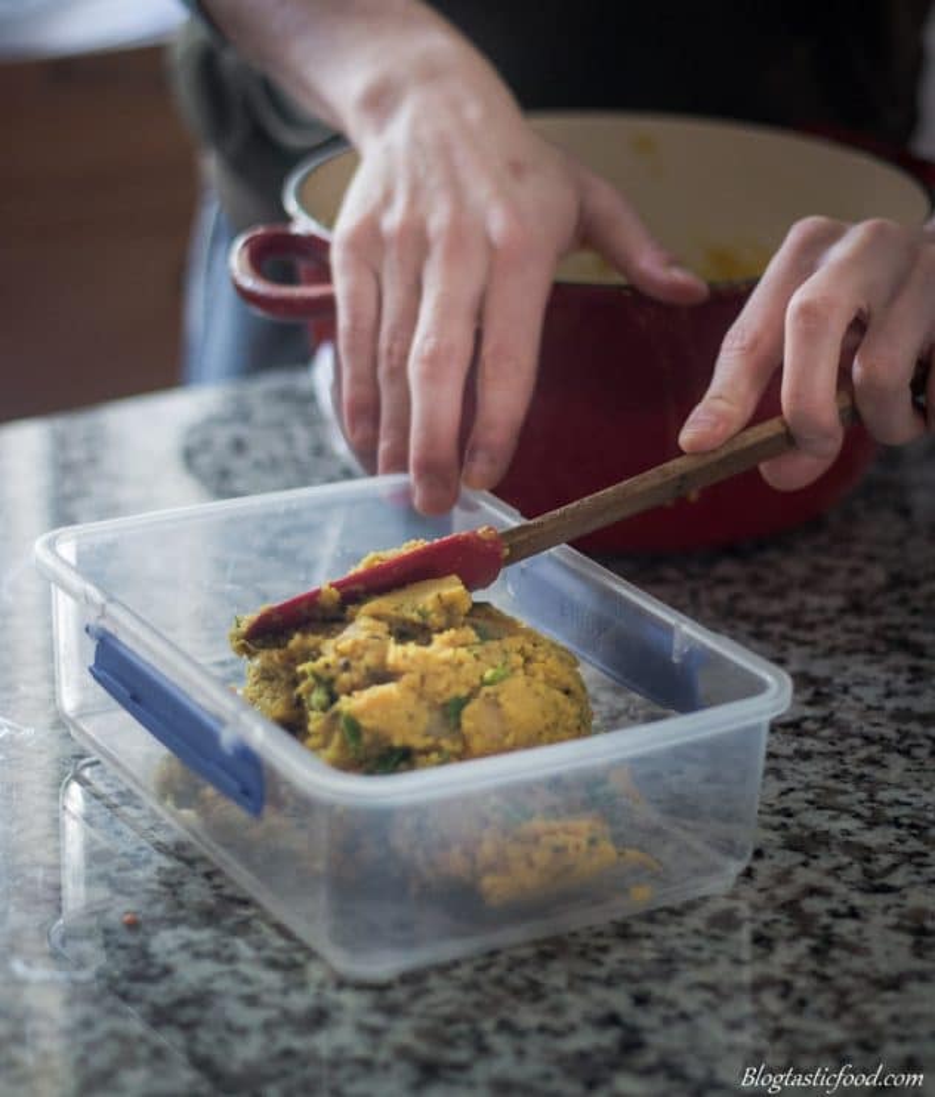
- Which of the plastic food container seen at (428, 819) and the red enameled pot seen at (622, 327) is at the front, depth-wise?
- The plastic food container
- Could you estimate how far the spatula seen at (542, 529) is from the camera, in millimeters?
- 878 mm
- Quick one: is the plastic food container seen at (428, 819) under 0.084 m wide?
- No
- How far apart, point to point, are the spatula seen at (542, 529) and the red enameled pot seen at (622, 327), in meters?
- 0.13 m
